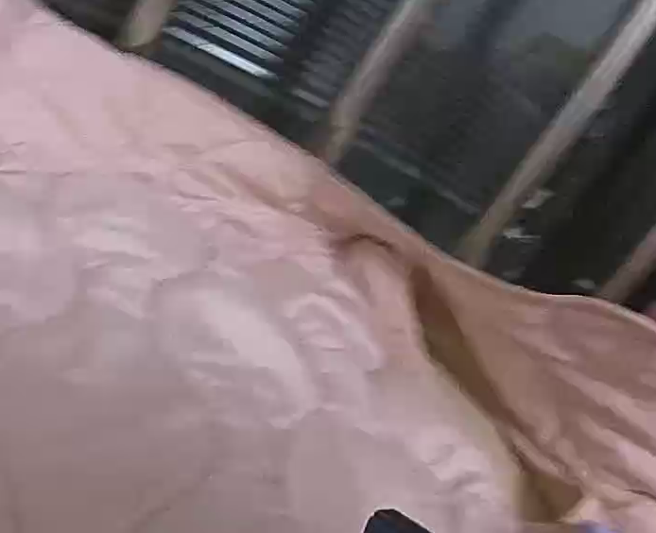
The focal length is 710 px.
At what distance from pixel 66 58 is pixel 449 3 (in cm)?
22.9

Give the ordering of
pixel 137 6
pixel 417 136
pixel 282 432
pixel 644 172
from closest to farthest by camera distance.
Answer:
pixel 282 432 < pixel 137 6 < pixel 417 136 < pixel 644 172

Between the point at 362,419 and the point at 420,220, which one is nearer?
the point at 362,419

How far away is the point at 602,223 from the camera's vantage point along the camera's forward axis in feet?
1.81

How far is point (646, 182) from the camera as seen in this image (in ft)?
1.73

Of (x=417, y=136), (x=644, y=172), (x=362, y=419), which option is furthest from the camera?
(x=644, y=172)

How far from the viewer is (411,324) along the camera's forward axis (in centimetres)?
37.4

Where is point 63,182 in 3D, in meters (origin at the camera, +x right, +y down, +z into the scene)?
(-0.113, -0.038, 0.291)

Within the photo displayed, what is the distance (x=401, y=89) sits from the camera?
0.44 m

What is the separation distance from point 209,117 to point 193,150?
0.068 feet

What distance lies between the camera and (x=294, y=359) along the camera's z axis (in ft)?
0.96

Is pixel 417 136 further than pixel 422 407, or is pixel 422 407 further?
pixel 417 136

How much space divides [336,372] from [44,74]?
201 mm

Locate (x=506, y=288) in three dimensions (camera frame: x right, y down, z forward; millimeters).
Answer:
(93, 10, 358)

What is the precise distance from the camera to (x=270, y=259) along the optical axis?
34.1 centimetres

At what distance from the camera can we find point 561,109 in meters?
0.45

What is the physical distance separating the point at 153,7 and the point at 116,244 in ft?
0.57

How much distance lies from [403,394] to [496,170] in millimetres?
220

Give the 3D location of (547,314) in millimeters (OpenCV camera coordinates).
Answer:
(111, 21, 342)

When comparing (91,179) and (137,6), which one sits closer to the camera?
(91,179)

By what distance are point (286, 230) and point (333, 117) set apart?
102 mm

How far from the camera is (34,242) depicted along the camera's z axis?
249 mm

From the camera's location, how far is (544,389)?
0.36 m
